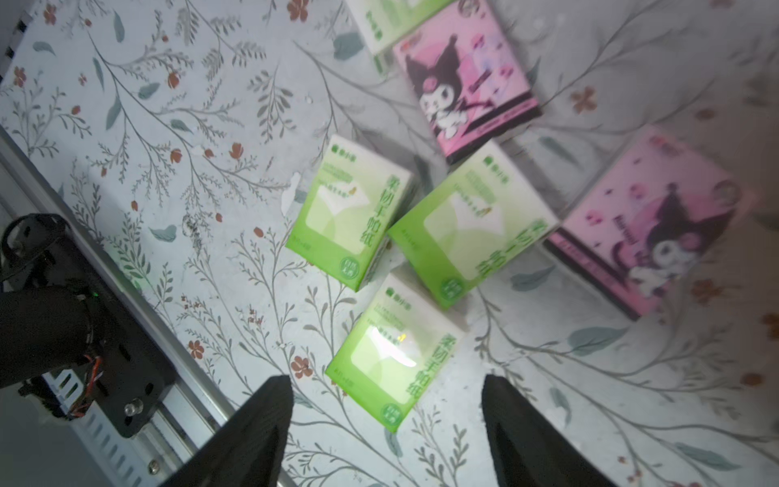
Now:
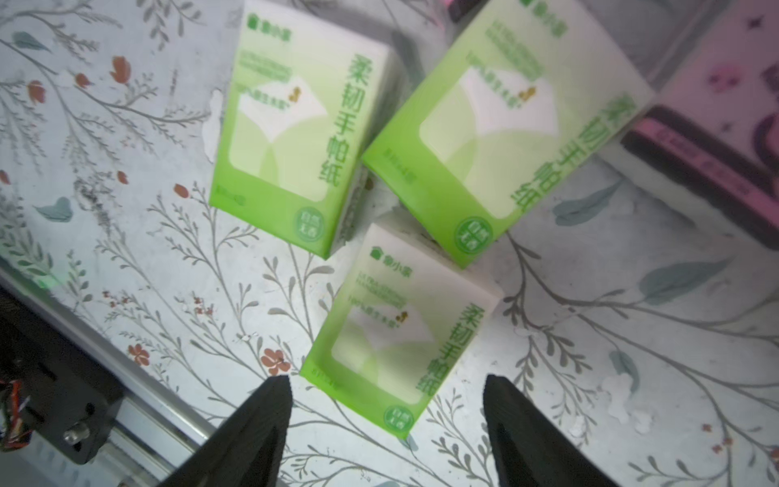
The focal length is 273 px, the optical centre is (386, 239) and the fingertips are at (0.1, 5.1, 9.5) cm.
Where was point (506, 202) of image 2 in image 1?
[473, 270]
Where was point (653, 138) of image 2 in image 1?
[558, 245]
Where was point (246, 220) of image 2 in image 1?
[308, 260]
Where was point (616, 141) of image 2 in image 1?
[540, 243]
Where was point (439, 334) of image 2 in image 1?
[425, 352]
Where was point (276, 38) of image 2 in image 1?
[346, 159]
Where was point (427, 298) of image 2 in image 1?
[419, 326]
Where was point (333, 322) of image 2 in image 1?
[354, 336]
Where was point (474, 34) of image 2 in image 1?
[458, 174]
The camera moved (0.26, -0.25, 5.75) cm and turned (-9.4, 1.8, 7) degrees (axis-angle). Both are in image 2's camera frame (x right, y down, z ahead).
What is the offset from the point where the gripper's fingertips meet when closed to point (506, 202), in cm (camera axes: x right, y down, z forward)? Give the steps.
Same point in image 1: (473, 270)
Lens distortion: small
Without the rotation = (473, 270) rotated by (9.4, -1.8, -7) degrees = (464, 215)
Shift in x = 464 - 506 = -42 px
Pixels from centre = 464 - 386 = 78 px
Depth = (focal length · move right - pixels from centre · move ahead) / shift = (273 · 0.26 - 78 · 5.75) / (-42) = (70.98 - 448.5) / (-42) = -377.52 / (-42) = 9.0 cm
Right of the camera = (x - centre x) · depth / focal length = (506 - 386) · 9.0 / 273 = 4.0 cm
Down from the camera = (y - centre y) · depth / focal length = (202 - 239) · 9.0 / 273 = -1.2 cm
Offset = (right, down, depth) - fingertips = (4.0, -1.2, 9.0) - (0.1, 5.1, 9.5) = (3.9, -6.3, -0.5) cm
Would the fingertips close on that exact spot? no
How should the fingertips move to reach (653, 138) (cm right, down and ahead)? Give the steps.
Same point in image 1: (558, 245)
Lens distortion: small
Without the rotation = (558, 245) rotated by (9.4, -1.8, -7) degrees = (546, 180)
Shift in x = 546 - 653 = -107 px
Pixels from centre = 546 - 386 = 160 px
Depth = (focal length · move right - pixels from centre · move ahead) / shift = (273 · 0.26 - 160 · 5.75) / (-107) = (70.98 - 920) / (-107) = -849.02 / (-107) = 7.9 cm
Right of the camera ≈ 7.8 cm
Down from the camera ≈ -2.7 cm
Offset = (right, down, depth) - fingertips = (7.8, -2.7, 7.9) - (0.1, 5.1, 9.5) = (7.7, -7.8, -1.6) cm
Would the fingertips close on that exact spot? no
